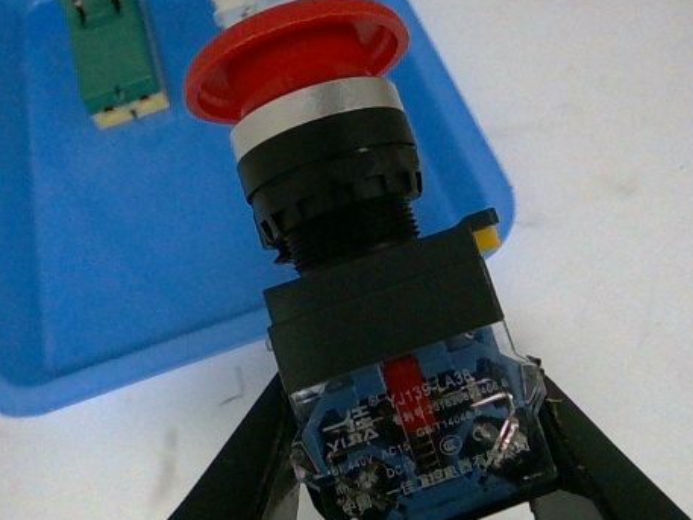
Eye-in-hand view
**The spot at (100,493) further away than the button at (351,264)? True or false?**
true

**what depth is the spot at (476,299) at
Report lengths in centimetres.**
7.8

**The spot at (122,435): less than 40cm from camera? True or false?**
true

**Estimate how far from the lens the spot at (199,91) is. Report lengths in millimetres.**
89

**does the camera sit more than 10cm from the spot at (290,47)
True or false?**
false

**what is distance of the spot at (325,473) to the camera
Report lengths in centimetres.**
7.7

